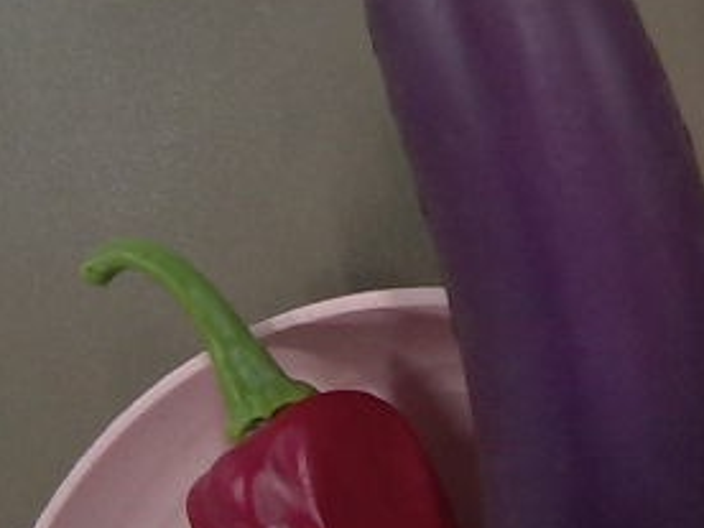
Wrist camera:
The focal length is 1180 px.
### Give the depth of pixel 309,419 relative to the camera.
21.1 centimeters.

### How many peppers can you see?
One

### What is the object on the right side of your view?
An eggplant

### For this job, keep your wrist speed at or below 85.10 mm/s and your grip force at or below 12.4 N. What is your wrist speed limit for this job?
85.10 mm/s

### In this picture, how far from the camera is the purple eggplant at 598,304?
12.7 centimeters.

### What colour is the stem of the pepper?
The pepper's stem is green.

